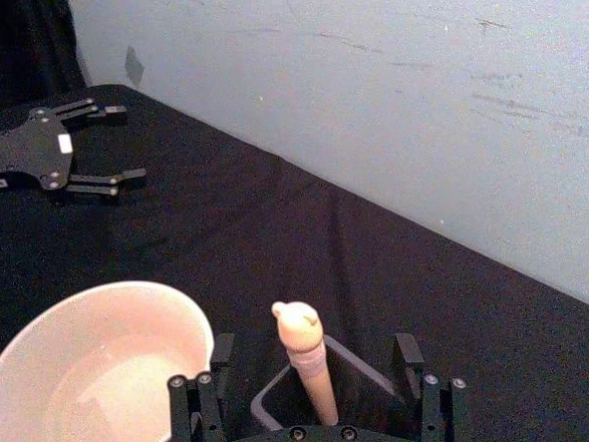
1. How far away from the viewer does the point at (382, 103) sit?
It's about 0.430 meters away.
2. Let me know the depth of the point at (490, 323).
Estimated at 0.353 meters.
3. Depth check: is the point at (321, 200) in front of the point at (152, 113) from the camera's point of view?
yes
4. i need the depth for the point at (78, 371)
It's 0.283 meters away.
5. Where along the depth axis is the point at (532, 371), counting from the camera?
I'd estimate 0.317 meters.
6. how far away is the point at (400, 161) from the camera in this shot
Roughly 0.450 meters from the viewpoint.
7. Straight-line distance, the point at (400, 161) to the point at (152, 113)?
About 0.452 meters apart.
